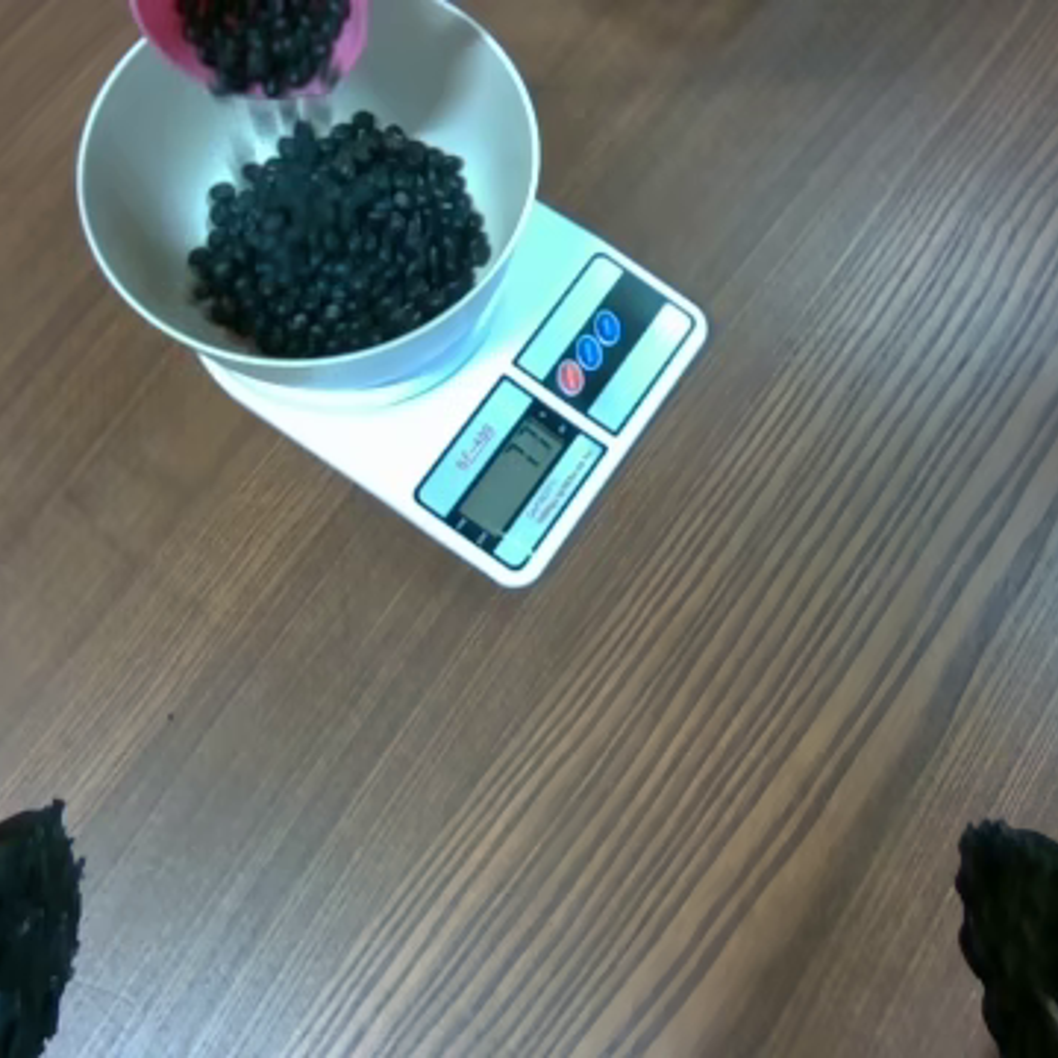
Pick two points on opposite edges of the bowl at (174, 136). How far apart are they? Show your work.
Actual span ≈ 16.3 cm
Edges: (88, 243), (535, 169)
Span in the image = sqrt((535 - 88)^2 + (243 - 169)^2) = 453 px
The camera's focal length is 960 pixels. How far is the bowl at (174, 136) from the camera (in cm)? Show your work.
Depth = focal length * actual span / span in the image = 960 * 16.3 / 453 = 34.5 cm
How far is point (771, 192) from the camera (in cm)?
45.9
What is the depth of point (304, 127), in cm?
40.3
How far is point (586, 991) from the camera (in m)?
0.372
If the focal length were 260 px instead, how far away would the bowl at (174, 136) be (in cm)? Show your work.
Depth = focal length * actual span / span in the image = 260 * 16.3 / 453 = 9.4 cm
